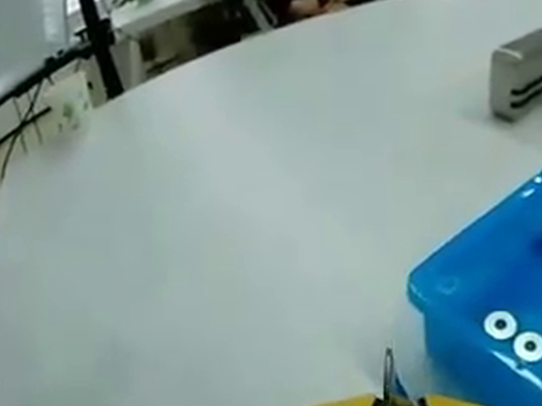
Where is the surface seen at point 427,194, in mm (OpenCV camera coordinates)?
(104, -6, 250)

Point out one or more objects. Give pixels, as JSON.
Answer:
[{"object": "tweezers", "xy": [388, 386]}]

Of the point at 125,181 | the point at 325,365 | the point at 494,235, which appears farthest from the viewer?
the point at 125,181

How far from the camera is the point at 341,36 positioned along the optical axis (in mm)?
582

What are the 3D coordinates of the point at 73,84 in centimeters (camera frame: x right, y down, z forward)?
(-29.4, -16.0, 49.8)

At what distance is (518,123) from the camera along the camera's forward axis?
287mm

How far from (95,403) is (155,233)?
0.448 feet

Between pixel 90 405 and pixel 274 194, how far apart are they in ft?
0.638

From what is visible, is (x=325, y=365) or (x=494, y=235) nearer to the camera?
(x=494, y=235)

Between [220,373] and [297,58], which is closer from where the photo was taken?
[220,373]

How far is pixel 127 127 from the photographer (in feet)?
1.606

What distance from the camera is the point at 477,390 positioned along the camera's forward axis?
0.134 metres

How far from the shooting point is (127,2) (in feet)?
8.512

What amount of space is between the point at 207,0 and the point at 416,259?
77.06 inches

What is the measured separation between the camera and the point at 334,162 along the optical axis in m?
0.305

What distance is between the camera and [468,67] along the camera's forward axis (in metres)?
0.398

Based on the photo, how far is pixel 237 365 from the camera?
192mm

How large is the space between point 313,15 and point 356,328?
2.021 m
